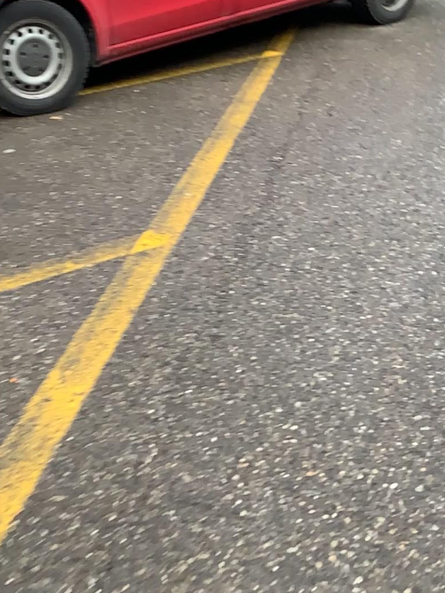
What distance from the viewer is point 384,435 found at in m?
2.22

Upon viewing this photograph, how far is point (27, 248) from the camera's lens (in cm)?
333

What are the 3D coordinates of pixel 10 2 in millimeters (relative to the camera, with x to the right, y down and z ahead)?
(-1161, -1610, 4820)

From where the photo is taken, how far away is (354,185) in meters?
3.83

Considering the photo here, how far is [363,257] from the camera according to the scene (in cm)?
316

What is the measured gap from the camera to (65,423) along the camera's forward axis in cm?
232

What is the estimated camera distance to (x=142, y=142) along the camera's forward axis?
451 centimetres

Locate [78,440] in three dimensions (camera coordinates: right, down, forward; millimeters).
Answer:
(-360, 358, 2246)

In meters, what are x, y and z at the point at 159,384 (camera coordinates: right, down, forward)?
(-0.17, 0.24, 2.46)

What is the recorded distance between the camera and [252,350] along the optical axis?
2.61m

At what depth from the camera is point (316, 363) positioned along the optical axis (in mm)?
2533

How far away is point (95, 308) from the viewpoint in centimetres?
288

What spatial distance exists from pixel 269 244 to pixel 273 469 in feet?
4.29
